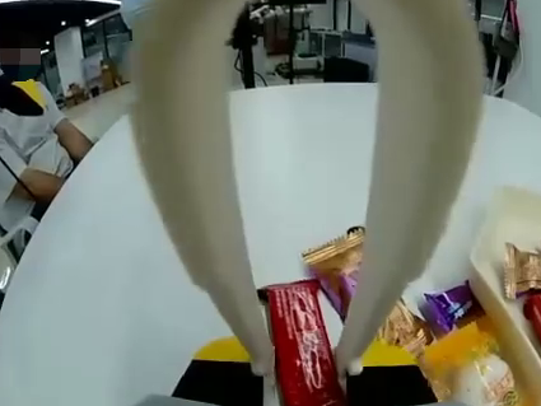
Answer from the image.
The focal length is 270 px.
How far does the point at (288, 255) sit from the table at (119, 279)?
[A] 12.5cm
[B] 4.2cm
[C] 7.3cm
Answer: A
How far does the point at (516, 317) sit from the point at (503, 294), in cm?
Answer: 1.9cm
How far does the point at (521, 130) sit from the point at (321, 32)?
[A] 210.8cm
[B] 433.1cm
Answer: B
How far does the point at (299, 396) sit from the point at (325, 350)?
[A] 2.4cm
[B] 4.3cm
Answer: A
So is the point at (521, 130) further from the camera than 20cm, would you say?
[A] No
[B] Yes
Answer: B
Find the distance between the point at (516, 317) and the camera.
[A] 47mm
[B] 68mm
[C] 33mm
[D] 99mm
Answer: D
